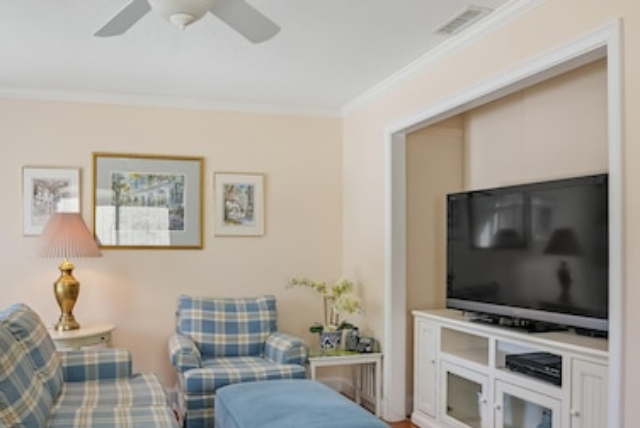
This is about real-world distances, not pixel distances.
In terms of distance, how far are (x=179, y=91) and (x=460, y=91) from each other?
2128mm

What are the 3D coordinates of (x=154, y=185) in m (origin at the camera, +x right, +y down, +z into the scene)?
(-1.34, -0.23, 4.16)

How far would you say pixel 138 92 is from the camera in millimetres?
4119

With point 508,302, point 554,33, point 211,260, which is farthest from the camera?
point 211,260

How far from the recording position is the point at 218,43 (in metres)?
3.15

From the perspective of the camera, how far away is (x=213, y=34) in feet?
9.91

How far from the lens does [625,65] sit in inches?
86.4

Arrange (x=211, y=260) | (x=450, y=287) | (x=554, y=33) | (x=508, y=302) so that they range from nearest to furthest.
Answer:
(x=554, y=33) < (x=508, y=302) < (x=450, y=287) < (x=211, y=260)

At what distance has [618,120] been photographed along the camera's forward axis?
7.21 ft

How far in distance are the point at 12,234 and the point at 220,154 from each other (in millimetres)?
1722

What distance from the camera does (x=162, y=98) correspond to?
4220mm

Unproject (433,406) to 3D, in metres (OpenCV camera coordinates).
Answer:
(0.77, 1.33, 3.56)

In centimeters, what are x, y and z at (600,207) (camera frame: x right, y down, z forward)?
(128, -2, 252)

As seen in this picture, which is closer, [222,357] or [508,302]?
[508,302]

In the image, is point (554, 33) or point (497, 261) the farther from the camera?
point (497, 261)

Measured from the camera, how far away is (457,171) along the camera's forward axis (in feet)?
13.7

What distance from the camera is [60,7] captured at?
2623 millimetres

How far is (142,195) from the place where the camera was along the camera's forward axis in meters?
4.13

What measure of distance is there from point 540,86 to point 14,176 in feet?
12.3

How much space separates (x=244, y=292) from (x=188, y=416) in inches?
51.9

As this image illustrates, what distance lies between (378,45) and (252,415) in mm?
2242

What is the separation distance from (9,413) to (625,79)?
275 centimetres

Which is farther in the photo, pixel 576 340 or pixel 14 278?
pixel 14 278
